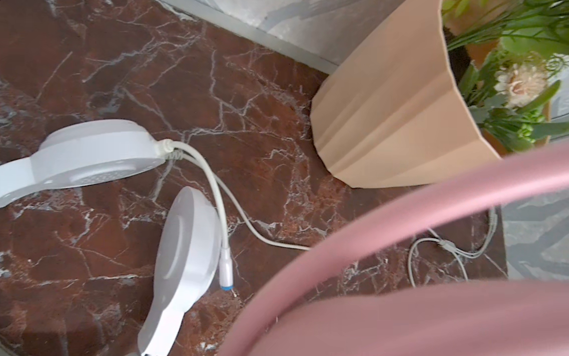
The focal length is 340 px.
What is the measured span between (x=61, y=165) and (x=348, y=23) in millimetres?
419

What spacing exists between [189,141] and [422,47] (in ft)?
0.751

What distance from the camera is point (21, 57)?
0.892ft

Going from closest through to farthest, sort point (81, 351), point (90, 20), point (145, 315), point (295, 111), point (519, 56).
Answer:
point (81, 351) < point (145, 315) < point (90, 20) < point (519, 56) < point (295, 111)

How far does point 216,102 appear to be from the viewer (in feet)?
1.290

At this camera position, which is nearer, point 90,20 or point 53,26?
point 53,26

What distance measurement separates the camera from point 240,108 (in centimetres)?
41.2

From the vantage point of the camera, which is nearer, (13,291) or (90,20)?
(13,291)

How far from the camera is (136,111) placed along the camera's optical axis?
1.079 ft

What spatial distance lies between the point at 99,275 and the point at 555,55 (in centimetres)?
45.6

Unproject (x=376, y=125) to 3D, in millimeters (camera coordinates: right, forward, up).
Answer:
(89, 383, 48)

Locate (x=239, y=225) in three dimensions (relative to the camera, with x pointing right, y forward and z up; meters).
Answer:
(-0.052, 0.375, -0.051)

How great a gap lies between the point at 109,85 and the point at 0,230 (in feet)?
0.529

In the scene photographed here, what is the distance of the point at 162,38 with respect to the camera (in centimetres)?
36.8

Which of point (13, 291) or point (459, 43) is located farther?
point (459, 43)

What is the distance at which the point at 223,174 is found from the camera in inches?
14.82

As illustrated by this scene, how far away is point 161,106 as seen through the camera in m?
0.348

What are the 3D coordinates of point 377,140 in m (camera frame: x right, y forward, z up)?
(0.093, 0.390, 0.034)

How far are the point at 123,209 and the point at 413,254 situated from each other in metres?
0.436

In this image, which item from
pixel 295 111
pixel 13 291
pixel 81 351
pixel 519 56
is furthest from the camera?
pixel 295 111

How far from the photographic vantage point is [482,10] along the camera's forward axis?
16.26 inches

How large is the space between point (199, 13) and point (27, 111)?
9.13 inches

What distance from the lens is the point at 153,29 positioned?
36.3 centimetres
